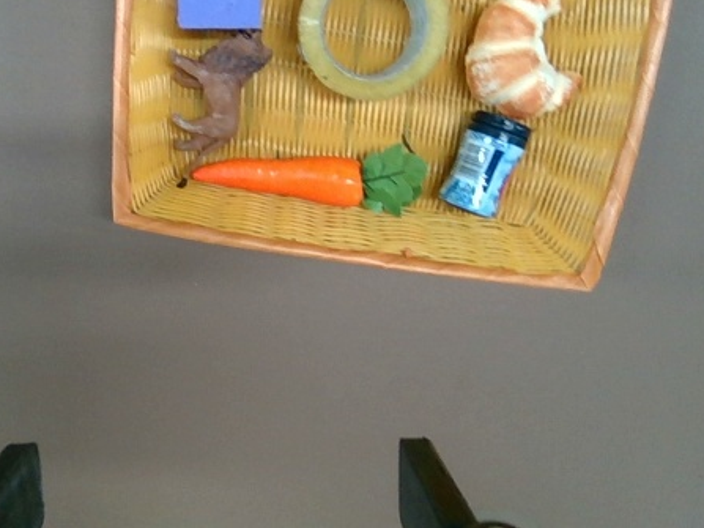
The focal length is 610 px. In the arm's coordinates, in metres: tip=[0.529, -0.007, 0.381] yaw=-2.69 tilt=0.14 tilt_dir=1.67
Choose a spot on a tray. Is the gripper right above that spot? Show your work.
Tray: at (637, 114)
Going straight down, the gripper lands at: (264, 194)
Error right in the picture ~ 0.279 m
Error up in the picture ~ 0.068 m
Picture right, in the arm's axes = (cos(yaw), sin(yaw)) = (cos(-2.69), sin(-2.69)) = (-0.900, -0.436)
Picture up, in the arm's axes = (-sin(yaw), cos(yaw)) = (0.436, -0.900)
Move = error right * picture right + error up * picture up = 0.279 * (-0.900, -0.436) + 0.068 * (0.436, -0.900) = (-0.221, -0.183) m
Target = tip + move = (0.529, -0.007) + (-0.221, -0.183) = (0.308, -0.190) m
Length of the move = sqrt((-0.221)**2 + (-0.183)**2) = 0.287 m
Lined up (within 0.02 m)? 0.287 >= 0.02, so no
